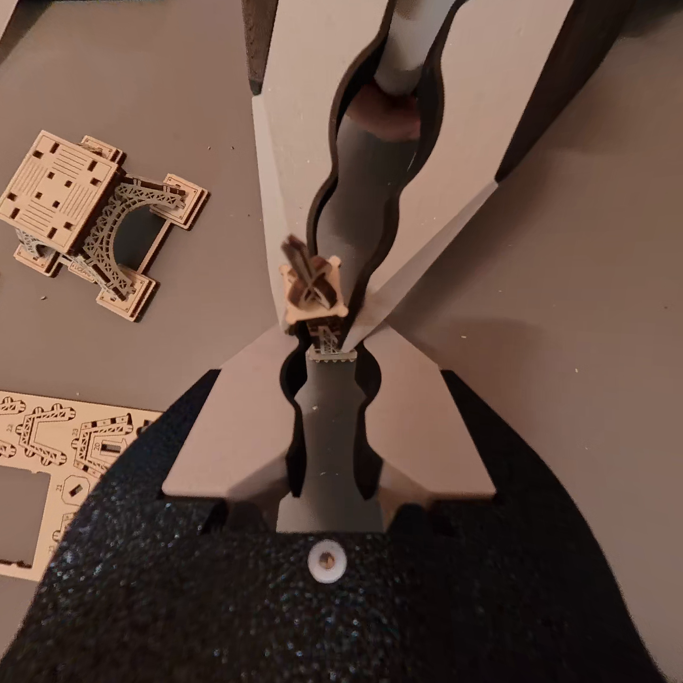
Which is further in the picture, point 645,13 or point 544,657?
point 645,13

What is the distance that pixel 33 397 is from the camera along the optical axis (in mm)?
166

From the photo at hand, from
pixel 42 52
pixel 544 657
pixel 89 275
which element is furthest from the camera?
pixel 42 52

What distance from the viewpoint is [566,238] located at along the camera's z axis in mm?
168

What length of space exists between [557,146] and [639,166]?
41 millimetres

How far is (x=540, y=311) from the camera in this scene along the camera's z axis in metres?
0.164

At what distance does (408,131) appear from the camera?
0.442 feet

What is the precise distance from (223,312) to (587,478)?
198 millimetres

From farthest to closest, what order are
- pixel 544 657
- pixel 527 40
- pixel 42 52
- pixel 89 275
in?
pixel 42 52, pixel 89 275, pixel 527 40, pixel 544 657

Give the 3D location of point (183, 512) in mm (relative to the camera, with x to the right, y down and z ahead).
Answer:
(-30, 32, 59)

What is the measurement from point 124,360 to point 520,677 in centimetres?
19.4

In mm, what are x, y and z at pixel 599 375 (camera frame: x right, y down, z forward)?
(124, 16, 160)

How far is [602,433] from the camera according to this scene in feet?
0.513

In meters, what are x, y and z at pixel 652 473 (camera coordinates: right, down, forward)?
(0.143, 0.061, 0.153)

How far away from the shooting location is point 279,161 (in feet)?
0.273

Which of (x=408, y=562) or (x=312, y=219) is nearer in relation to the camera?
(x=408, y=562)

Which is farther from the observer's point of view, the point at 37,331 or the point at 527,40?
the point at 37,331

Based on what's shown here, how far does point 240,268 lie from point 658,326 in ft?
0.697

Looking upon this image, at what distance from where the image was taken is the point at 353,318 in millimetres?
100

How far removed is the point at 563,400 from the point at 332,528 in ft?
0.422

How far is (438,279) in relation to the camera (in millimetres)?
168

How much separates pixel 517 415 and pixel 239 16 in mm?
279

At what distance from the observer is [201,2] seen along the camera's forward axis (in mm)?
194
